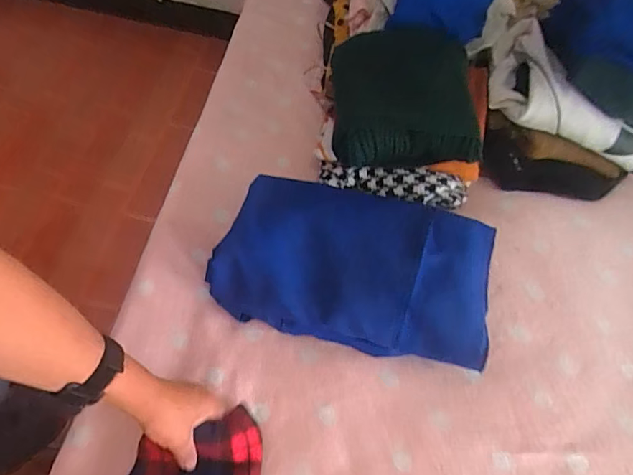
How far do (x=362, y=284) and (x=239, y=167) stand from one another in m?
0.324

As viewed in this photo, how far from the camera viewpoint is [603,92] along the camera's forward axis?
586 mm

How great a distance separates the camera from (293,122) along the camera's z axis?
30.14 inches

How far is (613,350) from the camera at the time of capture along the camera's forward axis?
583mm

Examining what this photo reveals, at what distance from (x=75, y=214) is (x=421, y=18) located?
1.048 metres

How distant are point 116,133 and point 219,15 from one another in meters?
0.517

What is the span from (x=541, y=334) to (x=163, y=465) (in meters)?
0.497

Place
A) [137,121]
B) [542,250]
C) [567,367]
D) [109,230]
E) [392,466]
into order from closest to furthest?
[392,466] < [567,367] < [542,250] < [109,230] < [137,121]

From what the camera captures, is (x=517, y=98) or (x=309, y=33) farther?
(x=309, y=33)

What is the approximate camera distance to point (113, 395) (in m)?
0.407

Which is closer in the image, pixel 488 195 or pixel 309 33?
pixel 488 195

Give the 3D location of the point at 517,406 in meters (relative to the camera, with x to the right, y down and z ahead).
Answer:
(0.245, 0.207, 0.537)

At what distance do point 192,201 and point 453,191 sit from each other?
0.396 meters

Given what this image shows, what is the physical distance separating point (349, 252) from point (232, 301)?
16.8 centimetres

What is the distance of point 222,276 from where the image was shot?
0.577m

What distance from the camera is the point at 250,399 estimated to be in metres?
0.553

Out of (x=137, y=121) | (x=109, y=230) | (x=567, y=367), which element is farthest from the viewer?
(x=137, y=121)

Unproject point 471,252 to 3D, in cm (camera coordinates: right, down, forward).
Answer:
(19.9, 1.9, 56.4)

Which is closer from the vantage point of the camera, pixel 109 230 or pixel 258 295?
pixel 258 295

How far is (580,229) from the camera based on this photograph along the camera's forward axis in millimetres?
646

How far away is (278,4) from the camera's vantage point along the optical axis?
922 millimetres

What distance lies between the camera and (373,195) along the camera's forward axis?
24.51 inches

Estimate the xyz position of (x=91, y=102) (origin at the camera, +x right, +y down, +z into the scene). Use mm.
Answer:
(-728, -436, 1420)
